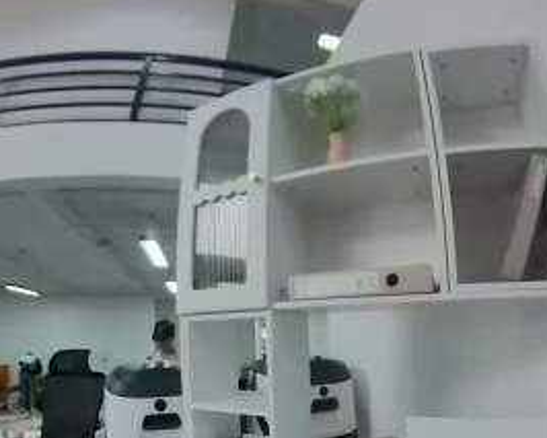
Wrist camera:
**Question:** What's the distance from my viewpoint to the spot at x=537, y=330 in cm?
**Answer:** 64.5 cm

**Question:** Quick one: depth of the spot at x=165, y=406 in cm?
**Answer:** 115.9 cm

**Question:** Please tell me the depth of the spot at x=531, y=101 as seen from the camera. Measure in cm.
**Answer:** 67.9 cm

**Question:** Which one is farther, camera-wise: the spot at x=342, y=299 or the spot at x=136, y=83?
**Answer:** The spot at x=136, y=83

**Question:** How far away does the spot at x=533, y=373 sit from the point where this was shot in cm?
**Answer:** 60.9 cm

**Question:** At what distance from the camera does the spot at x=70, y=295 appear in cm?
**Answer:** 483.2 cm

